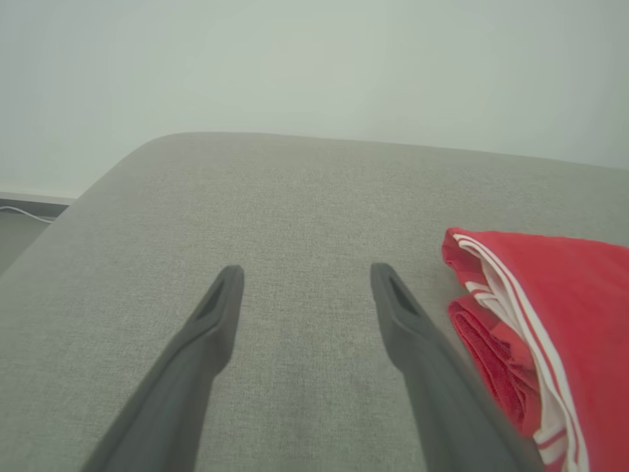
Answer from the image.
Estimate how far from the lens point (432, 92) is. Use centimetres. 61.5cm.
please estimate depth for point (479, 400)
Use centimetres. 6.0cm.
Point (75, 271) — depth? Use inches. 9.8in.
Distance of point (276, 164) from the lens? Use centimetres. 39.2cm.
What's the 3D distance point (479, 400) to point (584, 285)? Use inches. 8.6in.
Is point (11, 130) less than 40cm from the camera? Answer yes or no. No.
